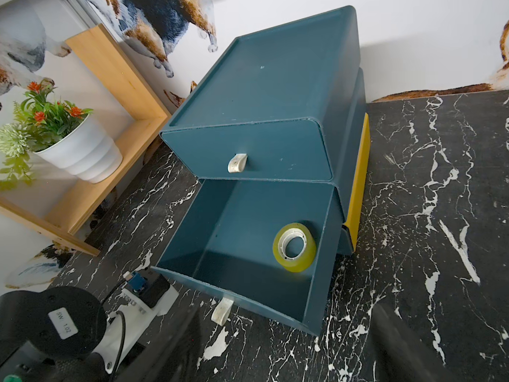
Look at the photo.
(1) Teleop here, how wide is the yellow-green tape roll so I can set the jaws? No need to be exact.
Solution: About 5 centimetres.
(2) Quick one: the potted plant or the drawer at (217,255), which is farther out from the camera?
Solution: The potted plant sits farther back.
